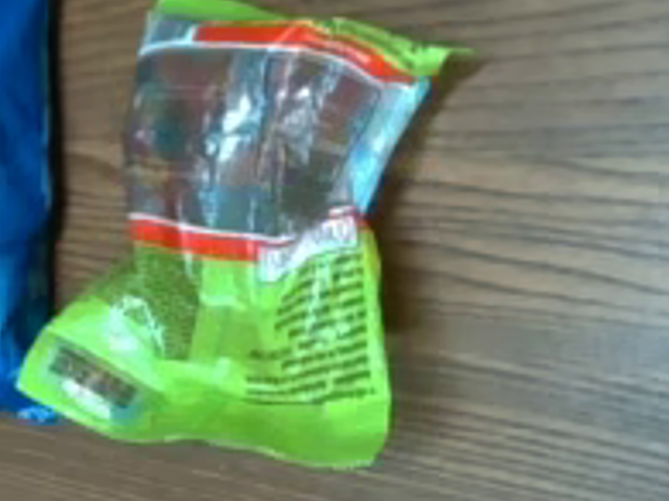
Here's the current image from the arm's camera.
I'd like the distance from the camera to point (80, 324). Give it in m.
0.400 m
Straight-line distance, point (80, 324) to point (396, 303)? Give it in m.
0.114 m
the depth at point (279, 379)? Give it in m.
0.377 m
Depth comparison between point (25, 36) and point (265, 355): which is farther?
Point (25, 36)
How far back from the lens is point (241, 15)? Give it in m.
0.418 m
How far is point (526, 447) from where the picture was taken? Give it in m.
0.380 m
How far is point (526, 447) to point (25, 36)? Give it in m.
0.260 m
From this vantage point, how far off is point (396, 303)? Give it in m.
0.403 m
